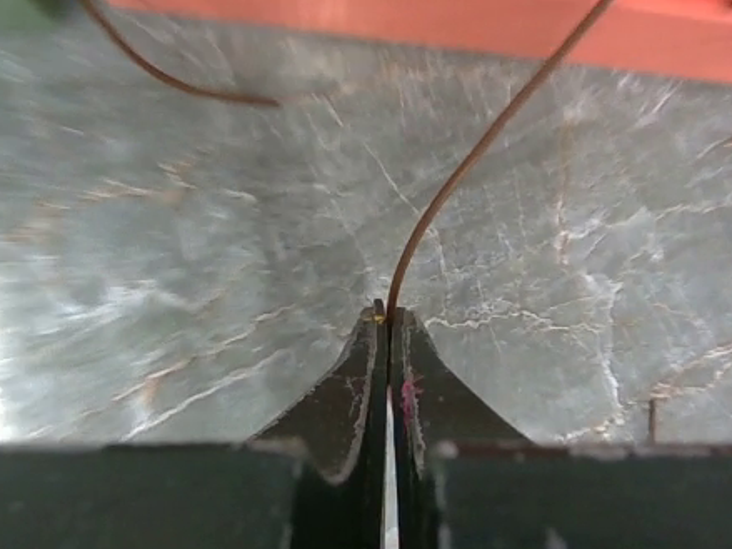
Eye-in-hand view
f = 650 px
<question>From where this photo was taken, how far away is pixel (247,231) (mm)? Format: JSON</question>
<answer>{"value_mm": 167}</answer>
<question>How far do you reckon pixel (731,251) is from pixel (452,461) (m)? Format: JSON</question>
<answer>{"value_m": 0.205}</answer>
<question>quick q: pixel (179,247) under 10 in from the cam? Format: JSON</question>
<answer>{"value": true}</answer>
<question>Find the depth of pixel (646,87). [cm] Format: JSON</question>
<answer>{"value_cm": 18.9}</answer>
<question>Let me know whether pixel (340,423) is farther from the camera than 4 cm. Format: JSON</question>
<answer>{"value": true}</answer>
